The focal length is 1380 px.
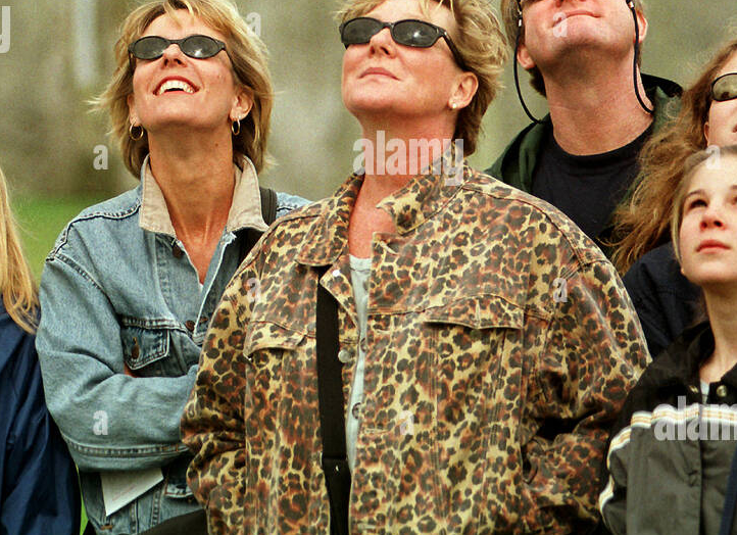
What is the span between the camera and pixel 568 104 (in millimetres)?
3681

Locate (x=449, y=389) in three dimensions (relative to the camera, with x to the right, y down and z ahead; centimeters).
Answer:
(16, 24, 276)

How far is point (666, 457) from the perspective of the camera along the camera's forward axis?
8.57 ft

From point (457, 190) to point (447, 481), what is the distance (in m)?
0.61

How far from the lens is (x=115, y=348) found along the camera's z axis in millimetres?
3194

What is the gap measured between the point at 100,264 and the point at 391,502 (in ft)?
3.16

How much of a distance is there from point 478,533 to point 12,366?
1181 mm

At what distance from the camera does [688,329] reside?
2.75m

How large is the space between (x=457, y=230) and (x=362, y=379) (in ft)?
1.20

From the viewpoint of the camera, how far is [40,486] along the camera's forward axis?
3.19 meters

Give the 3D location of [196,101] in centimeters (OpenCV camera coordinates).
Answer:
(-41, -40, 331)

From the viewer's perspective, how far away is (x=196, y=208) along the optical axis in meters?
3.40

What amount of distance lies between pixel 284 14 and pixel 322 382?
286 inches

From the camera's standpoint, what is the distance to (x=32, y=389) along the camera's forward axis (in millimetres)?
3217

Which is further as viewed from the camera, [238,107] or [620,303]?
[238,107]

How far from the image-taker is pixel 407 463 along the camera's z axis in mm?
2734

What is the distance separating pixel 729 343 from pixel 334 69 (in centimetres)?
731

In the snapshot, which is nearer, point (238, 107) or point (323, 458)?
point (323, 458)

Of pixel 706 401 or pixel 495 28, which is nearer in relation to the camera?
pixel 706 401

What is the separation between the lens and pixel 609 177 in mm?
3601

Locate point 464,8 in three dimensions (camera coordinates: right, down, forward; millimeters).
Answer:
(215, -576, 3047)
